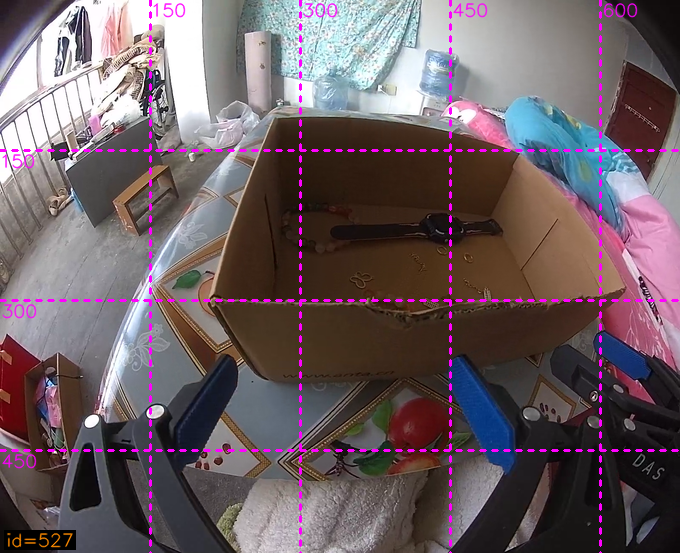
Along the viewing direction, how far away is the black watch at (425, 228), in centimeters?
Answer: About 27.7 cm from the camera.
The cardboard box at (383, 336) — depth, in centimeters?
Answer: About 11.6 cm from the camera.
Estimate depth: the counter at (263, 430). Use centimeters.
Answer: 15.7 cm.
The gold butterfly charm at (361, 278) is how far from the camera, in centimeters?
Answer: Looks like 23.9 cm.
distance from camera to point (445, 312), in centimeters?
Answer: About 10.1 cm.
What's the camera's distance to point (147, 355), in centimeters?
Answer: Estimated at 17.2 cm.
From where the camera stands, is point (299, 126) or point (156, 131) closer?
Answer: Point (299, 126).
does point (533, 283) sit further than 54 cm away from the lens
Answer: no
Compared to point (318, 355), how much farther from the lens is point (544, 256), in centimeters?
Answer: Just about 9.4 cm.
